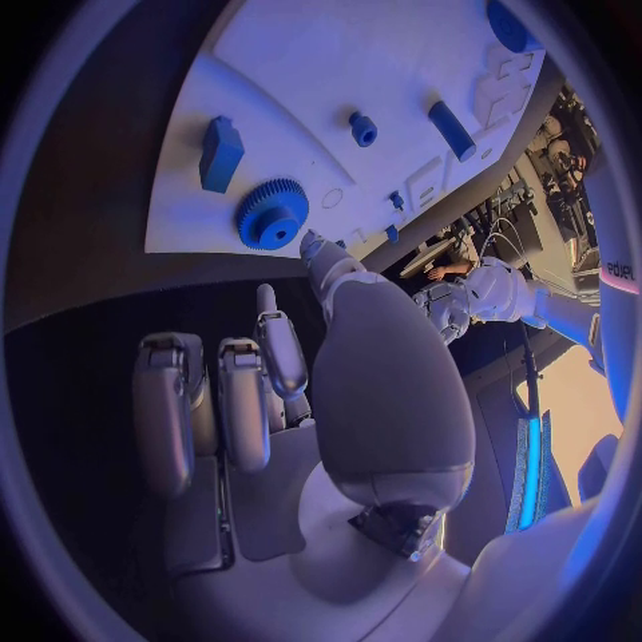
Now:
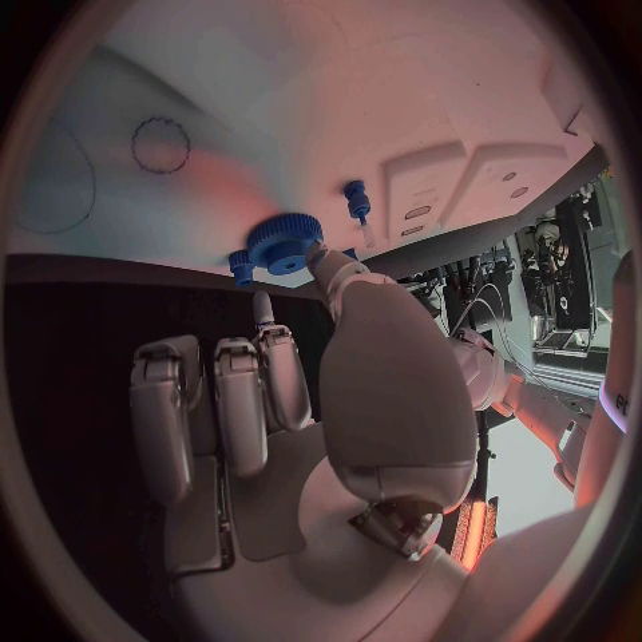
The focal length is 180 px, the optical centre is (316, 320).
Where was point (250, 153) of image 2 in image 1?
[359, 194]
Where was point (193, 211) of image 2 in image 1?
[329, 222]
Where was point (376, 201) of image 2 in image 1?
[404, 195]
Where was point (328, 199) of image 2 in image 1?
[383, 203]
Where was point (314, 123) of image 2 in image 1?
[382, 179]
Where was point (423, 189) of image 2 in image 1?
[426, 182]
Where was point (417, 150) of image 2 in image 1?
[419, 169]
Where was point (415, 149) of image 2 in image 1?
[418, 169]
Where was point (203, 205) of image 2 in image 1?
[334, 218]
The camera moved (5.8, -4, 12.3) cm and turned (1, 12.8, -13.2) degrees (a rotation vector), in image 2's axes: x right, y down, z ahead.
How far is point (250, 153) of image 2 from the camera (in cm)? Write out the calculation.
Match in image 1: (359, 194)
Lens distortion: too large to triangulate
Estimated depth: about 6.1 cm
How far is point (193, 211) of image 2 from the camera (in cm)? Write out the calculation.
Match in image 1: (329, 222)
Lens distortion: too large to triangulate
Estimated depth: about 7.8 cm
